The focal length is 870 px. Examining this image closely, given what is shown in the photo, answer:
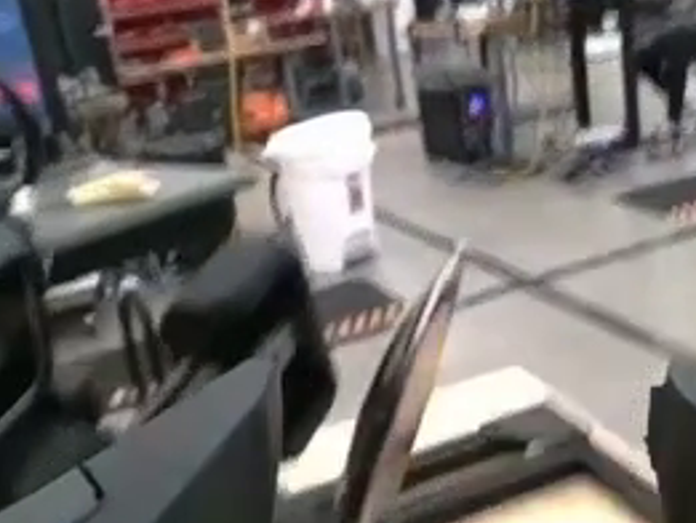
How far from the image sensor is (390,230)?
14.733 feet

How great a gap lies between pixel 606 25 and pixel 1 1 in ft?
15.70

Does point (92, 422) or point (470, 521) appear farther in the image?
point (470, 521)

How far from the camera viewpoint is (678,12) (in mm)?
4796

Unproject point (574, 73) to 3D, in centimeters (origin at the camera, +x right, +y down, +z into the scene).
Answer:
(136.2, -112.4, 510.0)

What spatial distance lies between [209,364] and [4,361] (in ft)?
0.18

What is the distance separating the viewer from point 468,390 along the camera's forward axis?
785 millimetres

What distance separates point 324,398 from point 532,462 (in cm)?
40.2

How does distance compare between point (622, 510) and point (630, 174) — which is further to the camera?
point (630, 174)

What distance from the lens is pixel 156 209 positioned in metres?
1.06

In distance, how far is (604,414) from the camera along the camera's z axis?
2463 mm

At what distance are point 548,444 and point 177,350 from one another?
1.546 feet

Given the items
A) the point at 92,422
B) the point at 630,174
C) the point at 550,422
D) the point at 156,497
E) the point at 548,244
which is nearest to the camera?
the point at 156,497

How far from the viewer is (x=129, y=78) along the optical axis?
5.40 metres

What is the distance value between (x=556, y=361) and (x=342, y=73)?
337.8 centimetres

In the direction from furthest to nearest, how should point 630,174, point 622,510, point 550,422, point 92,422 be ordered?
point 630,174 > point 550,422 > point 622,510 > point 92,422

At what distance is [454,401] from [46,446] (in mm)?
597

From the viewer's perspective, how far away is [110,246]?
1.03 m

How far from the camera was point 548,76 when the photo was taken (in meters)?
5.24

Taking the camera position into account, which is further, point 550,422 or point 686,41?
point 686,41

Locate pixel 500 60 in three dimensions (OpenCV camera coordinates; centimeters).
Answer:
(94.7, -124.4, 529.3)

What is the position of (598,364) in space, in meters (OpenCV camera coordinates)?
(0.812, 0.331, 2.758)

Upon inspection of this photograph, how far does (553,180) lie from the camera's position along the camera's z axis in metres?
4.92
